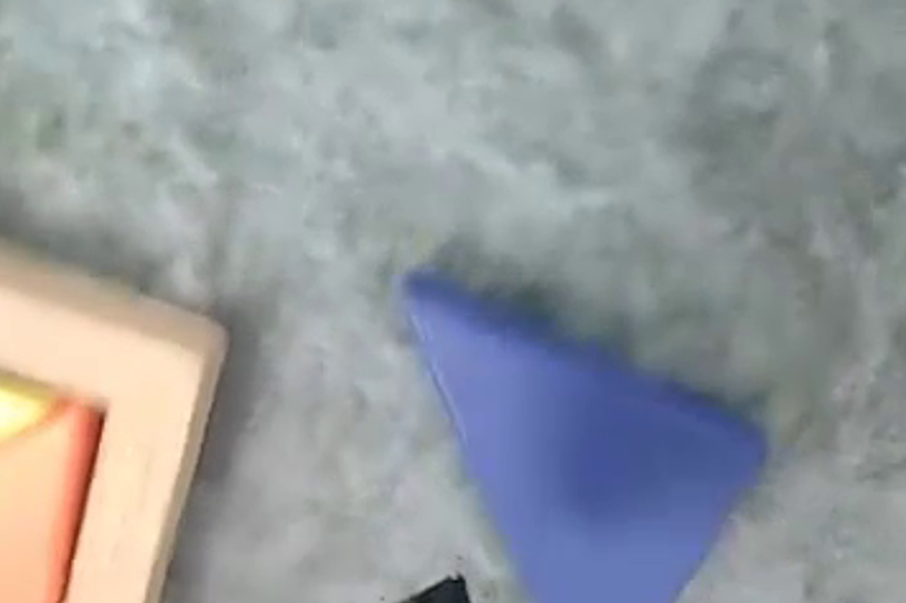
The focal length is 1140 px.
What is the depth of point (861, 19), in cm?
11.8
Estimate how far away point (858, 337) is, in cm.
13.4
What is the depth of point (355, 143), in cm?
12.5
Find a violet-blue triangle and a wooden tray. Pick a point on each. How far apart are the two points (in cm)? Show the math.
Violet-blue triangle: at (584, 461), depth ≈ 13.7 cm
Wooden tray: at (151, 441), depth ≈ 13.2 cm
Offset across the image ≈ 5.0 cm
Depth offset = 13.7 − 13.2 = 0.5 cm
Total distance = √(offset across the image² + depth offset²) = √(5.0² + 0.5²) = 5.0 cm
